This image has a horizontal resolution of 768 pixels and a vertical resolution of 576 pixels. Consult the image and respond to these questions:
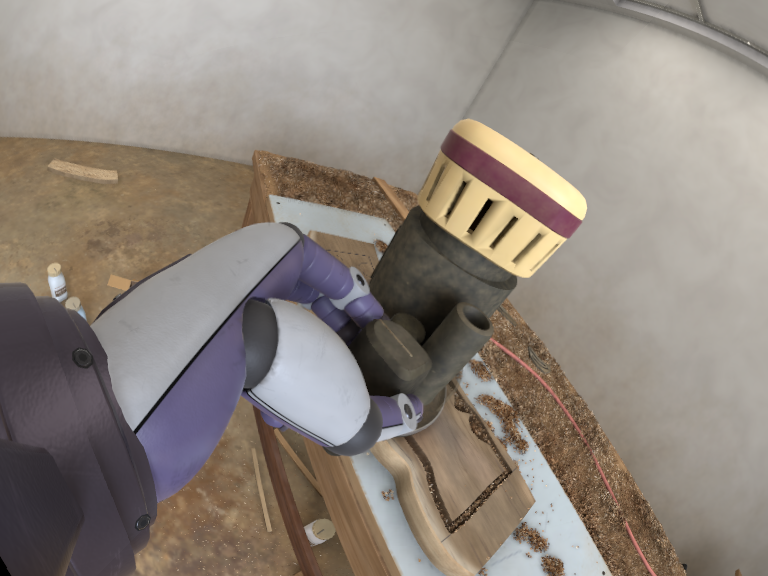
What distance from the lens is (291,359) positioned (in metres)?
0.079

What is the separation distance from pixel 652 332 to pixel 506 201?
2066 millimetres

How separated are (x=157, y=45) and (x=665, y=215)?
11.606 feet

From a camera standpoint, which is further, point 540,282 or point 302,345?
point 540,282

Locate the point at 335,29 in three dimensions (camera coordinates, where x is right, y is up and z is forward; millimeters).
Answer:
(-367, 1954, 1934)

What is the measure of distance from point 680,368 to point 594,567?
5.931 feet

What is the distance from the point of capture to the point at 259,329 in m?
0.077

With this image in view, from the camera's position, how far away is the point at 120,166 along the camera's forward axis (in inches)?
64.39

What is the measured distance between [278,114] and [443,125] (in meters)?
1.574

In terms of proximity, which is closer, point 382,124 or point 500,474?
point 500,474

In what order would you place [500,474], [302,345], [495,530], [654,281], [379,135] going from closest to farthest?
1. [302,345]
2. [495,530]
3. [500,474]
4. [654,281]
5. [379,135]

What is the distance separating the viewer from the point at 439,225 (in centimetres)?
21.1

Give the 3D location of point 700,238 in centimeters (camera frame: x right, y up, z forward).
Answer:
(184.4, 28.8, 127.0)

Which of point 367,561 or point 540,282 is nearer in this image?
point 367,561

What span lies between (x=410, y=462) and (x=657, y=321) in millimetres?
2021

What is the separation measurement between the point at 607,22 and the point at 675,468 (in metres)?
3.238

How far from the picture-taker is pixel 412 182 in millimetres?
3290

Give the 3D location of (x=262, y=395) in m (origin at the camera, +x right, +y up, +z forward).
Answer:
(-0.032, -0.028, 0.079)

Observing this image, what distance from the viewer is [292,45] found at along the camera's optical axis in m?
1.914

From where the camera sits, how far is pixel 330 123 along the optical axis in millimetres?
2511

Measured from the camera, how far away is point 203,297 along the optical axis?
0.066m

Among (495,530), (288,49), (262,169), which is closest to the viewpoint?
(495,530)

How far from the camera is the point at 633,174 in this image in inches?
64.06
